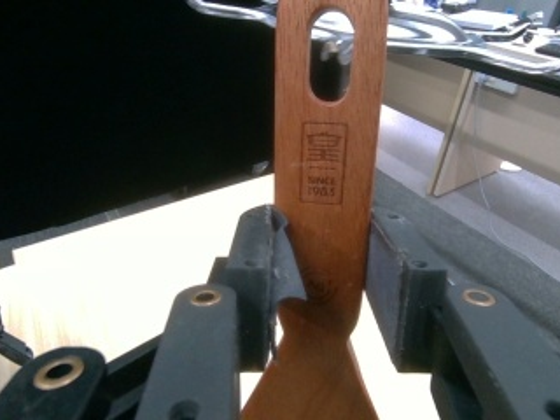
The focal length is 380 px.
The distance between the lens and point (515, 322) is 6.2 centimetres.
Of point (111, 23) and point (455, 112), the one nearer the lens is point (111, 23).
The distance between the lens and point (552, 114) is 135.5 centimetres.
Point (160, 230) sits 64.5 centimetres from the camera.
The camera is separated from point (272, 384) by 8.9 centimetres.
